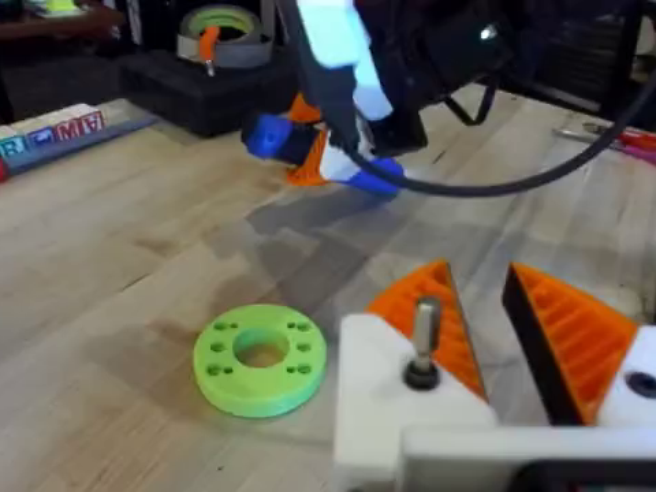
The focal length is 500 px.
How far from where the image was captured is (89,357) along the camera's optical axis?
1.154ft

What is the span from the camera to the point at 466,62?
1.130 feet

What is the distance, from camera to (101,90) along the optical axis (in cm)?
271.6

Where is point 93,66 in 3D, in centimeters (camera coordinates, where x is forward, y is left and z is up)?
(301.0, 136.3, 104.9)

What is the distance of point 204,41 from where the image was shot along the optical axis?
2.038 ft

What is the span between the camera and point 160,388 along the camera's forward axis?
334 mm

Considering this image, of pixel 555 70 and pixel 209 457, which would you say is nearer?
pixel 209 457

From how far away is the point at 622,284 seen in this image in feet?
1.506

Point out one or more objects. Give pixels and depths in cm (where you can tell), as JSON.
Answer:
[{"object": "lime-green disc", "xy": [261, 358], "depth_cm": 35.4}, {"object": "screw", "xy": [421, 343]}]

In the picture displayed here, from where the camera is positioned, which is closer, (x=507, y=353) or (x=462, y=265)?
(x=507, y=353)

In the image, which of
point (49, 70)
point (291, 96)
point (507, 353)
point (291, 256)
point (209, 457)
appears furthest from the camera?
point (49, 70)

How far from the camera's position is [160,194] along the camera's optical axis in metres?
0.523

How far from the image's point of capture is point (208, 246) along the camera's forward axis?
0.459m

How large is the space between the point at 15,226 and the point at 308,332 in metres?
0.296

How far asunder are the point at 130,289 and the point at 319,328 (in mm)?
155

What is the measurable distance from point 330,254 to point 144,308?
165mm

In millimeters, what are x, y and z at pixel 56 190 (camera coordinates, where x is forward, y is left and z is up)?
(516, 270, 55)

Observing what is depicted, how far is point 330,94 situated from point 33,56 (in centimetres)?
344.1
